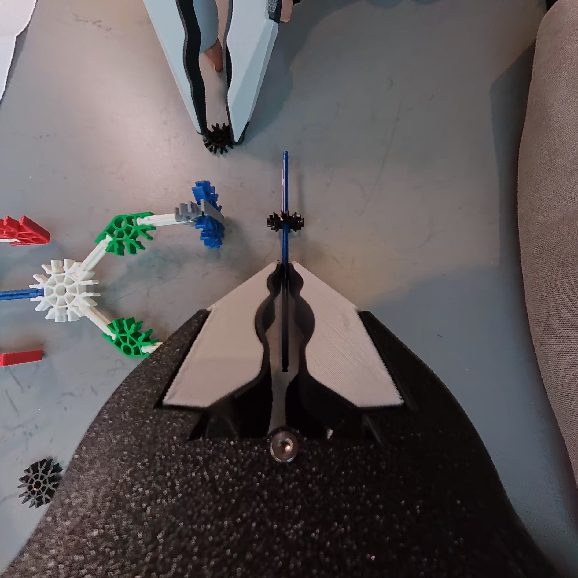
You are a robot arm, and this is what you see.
Query: Figure out whether the point at x=171, y=361 or the point at x=326, y=28 is nearer the camera.
Result: The point at x=171, y=361.
Query: What is the distance between the point at x=326, y=28 and the point at x=459, y=26, measured point to point?
Result: 10.2 centimeters.
Query: Which is nearer in depth, the point at x=466, y=377 or the point at x=403, y=117?
Result: The point at x=466, y=377.
Query: Please estimate how far the point at x=403, y=117 lies from the point at x=192, y=326.
Result: 20.1 centimeters.
Query: In terms of depth, which comes first from the camera: the point at x=88, y=198 or the point at x=192, y=326?
Result: The point at x=192, y=326.
Query: Camera distance of the point at x=459, y=26?
Result: 19.0 centimeters.
Query: Could you tell me how far apart the point at x=88, y=198 and the point at x=466, y=377 really are?
Result: 27.4 centimeters.
